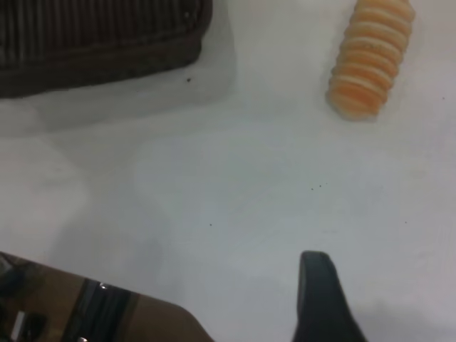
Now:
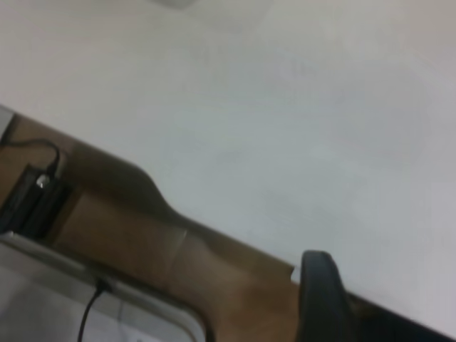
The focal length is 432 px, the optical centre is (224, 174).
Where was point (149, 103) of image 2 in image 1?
[187, 245]
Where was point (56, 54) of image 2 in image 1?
[100, 213]
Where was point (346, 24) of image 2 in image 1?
[356, 139]
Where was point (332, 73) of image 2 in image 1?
[352, 188]
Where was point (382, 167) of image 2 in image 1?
[422, 275]
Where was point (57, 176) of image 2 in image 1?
hidden
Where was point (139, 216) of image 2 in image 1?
hidden
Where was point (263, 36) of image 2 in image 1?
[280, 164]
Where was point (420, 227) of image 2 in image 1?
out of view
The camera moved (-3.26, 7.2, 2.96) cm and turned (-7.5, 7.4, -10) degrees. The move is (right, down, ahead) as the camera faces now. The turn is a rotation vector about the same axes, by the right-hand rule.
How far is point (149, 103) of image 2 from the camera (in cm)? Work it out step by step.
Match in image 1: (187, 245)
Lens distortion: small
Without the rotation = (187, 245) rotated by (7.5, -7.4, 10) degrees = (124, 176)
Shift in y = 176 − 103 = 73 px
Pixels from centre = 176 − 174 = 2 px
Depth = (focal length × move down − pixels from centre × move ahead) ÷ shift = (432 × 7.2 − 2 × 2.96) ÷ 73 = (3110.4 − 5.92) ÷ 73 = 3104.48 ÷ 73 = 42.5 cm
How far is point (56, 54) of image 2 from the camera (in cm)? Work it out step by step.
Match in image 1: (100, 213)
Lens distortion: small
Without the rotation = (100, 213) rotated by (7.5, -7.4, 10) degrees = (37, 129)
Shift in y = 129 − 54 = 75 px
Pixels from centre = 129 − 174 = -45 px
Depth = (focal length × move down − pixels from centre × move ahead) ÷ shift = (432 × 7.2 − (-45) × 2.96) ÷ 75 = (3110.4 − (-133.2)) ÷ 75 = 3243.6 ÷ 75 = 43.2 cm
